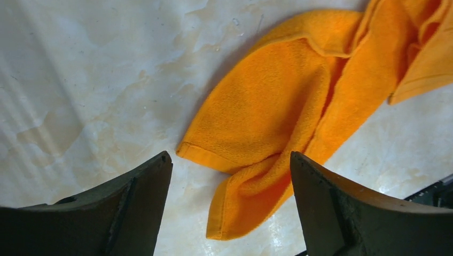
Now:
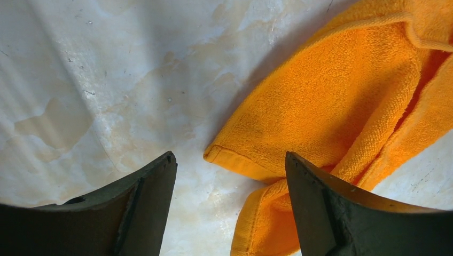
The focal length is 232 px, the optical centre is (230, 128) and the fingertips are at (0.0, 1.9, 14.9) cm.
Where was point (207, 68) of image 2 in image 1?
[172, 81]
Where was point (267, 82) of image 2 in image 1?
[219, 88]
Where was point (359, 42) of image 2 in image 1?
[283, 55]
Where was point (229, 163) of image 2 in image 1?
[198, 158]
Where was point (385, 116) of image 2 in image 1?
[311, 106]
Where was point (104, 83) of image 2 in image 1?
[93, 97]
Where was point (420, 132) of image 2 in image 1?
[346, 120]
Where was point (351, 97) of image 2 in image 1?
[286, 96]
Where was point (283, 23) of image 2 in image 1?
[226, 45]
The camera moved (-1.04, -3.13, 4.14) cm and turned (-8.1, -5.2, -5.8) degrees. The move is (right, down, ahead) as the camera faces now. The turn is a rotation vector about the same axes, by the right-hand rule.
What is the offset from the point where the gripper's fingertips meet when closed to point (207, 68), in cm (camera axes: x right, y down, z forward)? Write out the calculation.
In image 1: (172, 81)
Lens distortion: small
Corrected for the turn = (172, 81) rotated by (8.1, 5.2, 5.8) degrees = (199, 42)
Shift in y = 42 - 68 = -26 px
Pixels from centre = 42 - 128 = -86 px
Depth = (focal length × move down - pixels from centre × move ahead) / shift = (232 × (-3.13) - (-86) × 4.14) / (-26) = (-726.16 - (-356.04)) / (-26) = -370.12 / (-26) = 14.2 cm
Right of the camera = (x - centre x) × depth / focal length = (207 - 230) × 14.2 / 232 = -1.4 cm
Down from the camera = (y - centre y) × depth / focal length = (68 - 128) × 14.2 / 232 = -3.7 cm
From the fingertips = (right, down, depth) - fingertips = (-1.4, -3.7, 14.2) - (0.0, 1.9, 14.9) = (-1.4, -5.6, -0.7) cm
Would the fingertips close on that exact spot? no
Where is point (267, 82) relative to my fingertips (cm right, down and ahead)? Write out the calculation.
In image 1: (219, 88)
Lens distortion: small
Corrected for the turn = (219, 88) rotated by (8.1, 5.2, 5.8) degrees = (246, 53)
Shift in y = 53 - 82 = -29 px
Pixels from centre = 53 - 128 = -75 px
Depth = (focal length × move down - pixels from centre × move ahead) / shift = (232 × (-3.13) - (-75) × 4.14) / (-29) = (-726.16 - (-310.5)) / (-29) = -415.66 / (-29) = 14.3 cm
Right of the camera = (x - centre x) × depth / focal length = (267 - 230) × 14.3 / 232 = 2.3 cm
Down from the camera = (y - centre y) × depth / focal length = (82 - 128) × 14.3 / 232 = -2.8 cm
From the fingertips = (right, down, depth) - fingertips = (2.3, -2.8, 14.3) - (0.0, 1.9, 14.9) = (2.3, -4.7, -0.6) cm
Would the fingertips close on that exact spot? no
